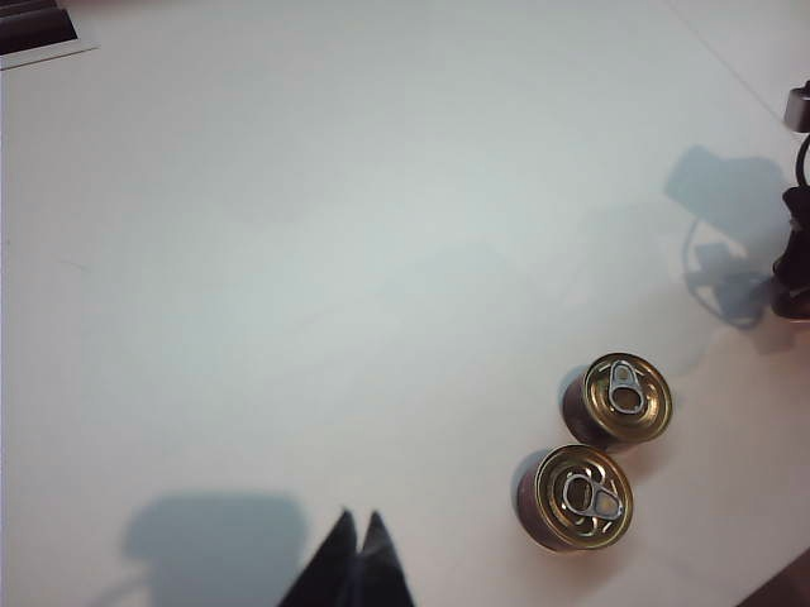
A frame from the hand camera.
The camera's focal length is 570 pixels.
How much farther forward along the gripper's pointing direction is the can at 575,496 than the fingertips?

15.5 centimetres

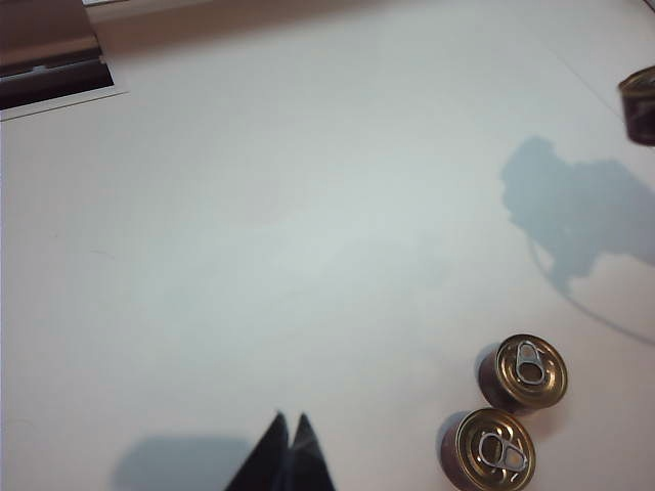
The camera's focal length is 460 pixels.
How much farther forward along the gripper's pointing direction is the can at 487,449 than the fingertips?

14.1 centimetres

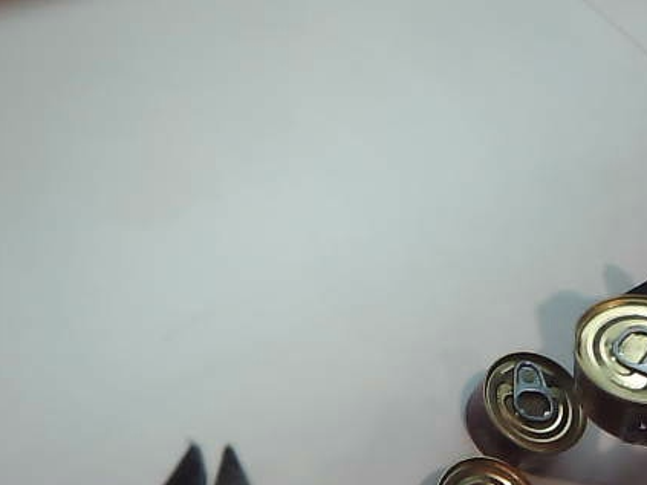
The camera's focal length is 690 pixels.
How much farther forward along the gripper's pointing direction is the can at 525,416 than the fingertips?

19.4 centimetres

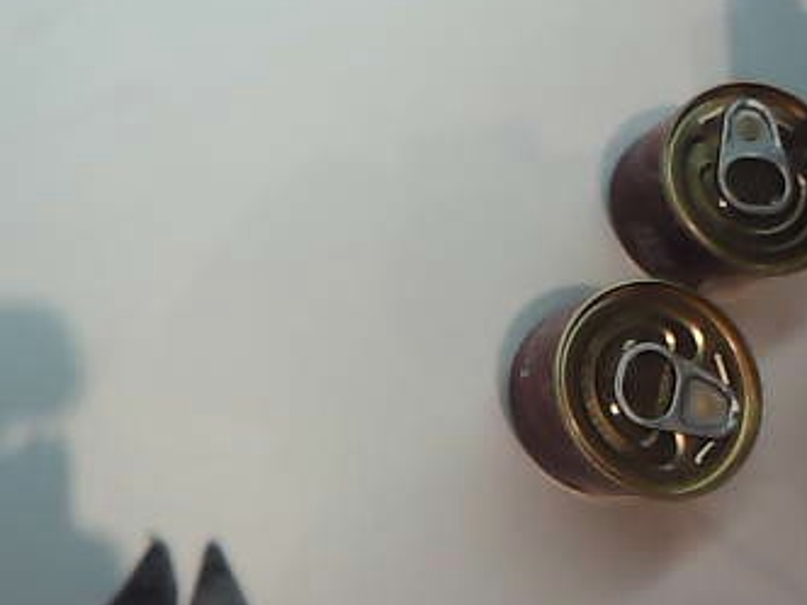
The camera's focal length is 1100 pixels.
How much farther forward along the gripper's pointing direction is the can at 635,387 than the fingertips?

14.8 centimetres

